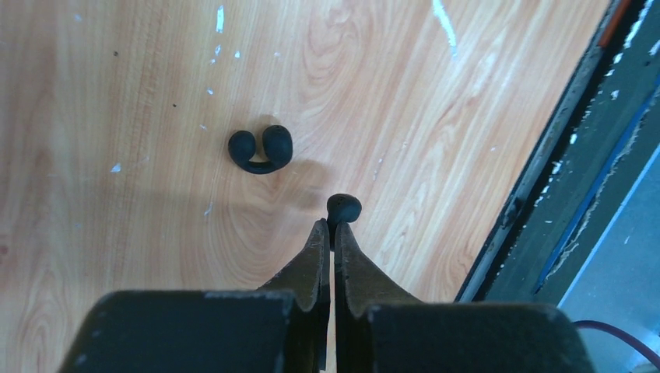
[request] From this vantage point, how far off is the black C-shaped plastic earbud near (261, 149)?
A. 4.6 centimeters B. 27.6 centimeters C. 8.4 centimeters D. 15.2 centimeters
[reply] D.
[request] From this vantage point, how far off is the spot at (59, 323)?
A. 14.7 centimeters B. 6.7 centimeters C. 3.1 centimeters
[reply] A.
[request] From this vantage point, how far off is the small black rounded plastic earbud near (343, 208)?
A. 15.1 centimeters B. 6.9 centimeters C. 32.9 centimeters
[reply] A.
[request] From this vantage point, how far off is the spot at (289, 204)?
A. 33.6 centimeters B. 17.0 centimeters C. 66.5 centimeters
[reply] B.
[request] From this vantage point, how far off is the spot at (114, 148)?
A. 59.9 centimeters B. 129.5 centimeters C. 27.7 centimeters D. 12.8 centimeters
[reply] D.
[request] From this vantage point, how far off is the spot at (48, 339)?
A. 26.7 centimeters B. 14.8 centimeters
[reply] B.
